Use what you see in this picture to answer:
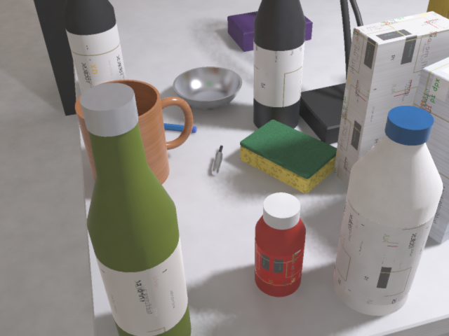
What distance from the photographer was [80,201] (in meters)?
1.59

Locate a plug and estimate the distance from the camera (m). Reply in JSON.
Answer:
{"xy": [217, 161], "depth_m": 0.587}

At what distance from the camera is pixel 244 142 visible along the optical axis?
0.58 meters

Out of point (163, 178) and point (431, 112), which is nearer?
point (431, 112)

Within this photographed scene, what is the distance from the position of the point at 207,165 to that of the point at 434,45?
0.906 ft

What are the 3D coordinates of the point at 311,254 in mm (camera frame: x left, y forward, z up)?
(-85, 485, -84)

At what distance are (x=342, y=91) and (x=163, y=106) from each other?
0.26m

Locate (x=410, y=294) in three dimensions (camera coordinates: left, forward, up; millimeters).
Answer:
(-166, 445, -113)

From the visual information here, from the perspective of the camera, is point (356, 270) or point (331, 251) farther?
point (331, 251)

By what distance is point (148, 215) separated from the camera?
0.31 m

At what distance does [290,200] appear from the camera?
1.342 feet

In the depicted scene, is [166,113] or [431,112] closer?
[431,112]

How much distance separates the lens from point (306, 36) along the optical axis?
2.769 ft

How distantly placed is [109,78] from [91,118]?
0.42m

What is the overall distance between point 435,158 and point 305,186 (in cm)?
14.0

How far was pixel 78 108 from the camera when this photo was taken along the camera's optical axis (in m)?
0.52

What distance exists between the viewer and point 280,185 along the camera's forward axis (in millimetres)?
565

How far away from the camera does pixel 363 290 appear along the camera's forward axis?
1.358ft
